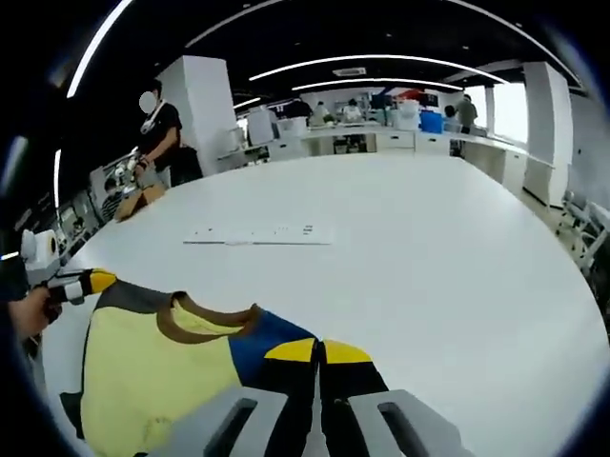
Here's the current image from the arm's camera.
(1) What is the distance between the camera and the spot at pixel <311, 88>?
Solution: Estimated at 477 cm.
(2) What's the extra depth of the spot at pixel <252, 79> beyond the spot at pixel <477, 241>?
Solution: Around 331 cm deeper.
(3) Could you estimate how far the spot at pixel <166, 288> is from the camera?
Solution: It's roughly 23 cm from the lens.
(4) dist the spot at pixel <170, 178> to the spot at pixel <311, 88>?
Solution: It comes to 578 cm.
